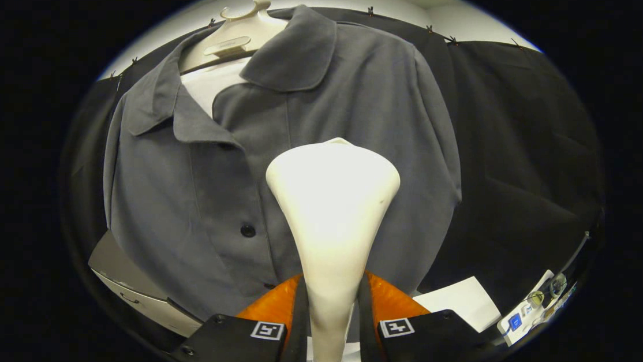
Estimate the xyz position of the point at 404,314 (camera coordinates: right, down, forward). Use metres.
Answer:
(0.042, 0.078, 0.063)

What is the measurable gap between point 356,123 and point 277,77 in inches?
3.76

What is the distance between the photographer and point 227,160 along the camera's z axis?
0.166 metres

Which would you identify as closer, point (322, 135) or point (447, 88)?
point (322, 135)

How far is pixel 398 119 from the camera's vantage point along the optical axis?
179mm

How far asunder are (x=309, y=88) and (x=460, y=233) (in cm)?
112.1

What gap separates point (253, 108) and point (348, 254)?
16.7 cm

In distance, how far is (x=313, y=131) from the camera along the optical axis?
168 mm

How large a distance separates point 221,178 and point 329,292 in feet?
0.505

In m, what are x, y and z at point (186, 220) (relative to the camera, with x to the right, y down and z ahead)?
(-0.165, 0.051, 0.176)

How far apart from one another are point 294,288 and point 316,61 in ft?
0.738

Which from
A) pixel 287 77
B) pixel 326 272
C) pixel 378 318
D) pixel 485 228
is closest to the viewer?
pixel 378 318

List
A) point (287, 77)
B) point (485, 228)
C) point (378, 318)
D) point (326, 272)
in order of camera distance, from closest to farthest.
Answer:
point (378, 318)
point (326, 272)
point (287, 77)
point (485, 228)

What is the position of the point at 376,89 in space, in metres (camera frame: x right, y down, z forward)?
(0.055, -0.112, 0.167)

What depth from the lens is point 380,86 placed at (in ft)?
0.547

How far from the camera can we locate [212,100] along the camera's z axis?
161 mm

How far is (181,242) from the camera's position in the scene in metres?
0.172

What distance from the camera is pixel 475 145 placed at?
0.716 m

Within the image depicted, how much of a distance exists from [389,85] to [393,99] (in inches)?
0.76

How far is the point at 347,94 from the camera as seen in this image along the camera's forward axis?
16.4 centimetres

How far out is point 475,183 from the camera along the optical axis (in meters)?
0.738

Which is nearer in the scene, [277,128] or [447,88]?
[277,128]

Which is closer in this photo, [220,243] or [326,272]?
[326,272]
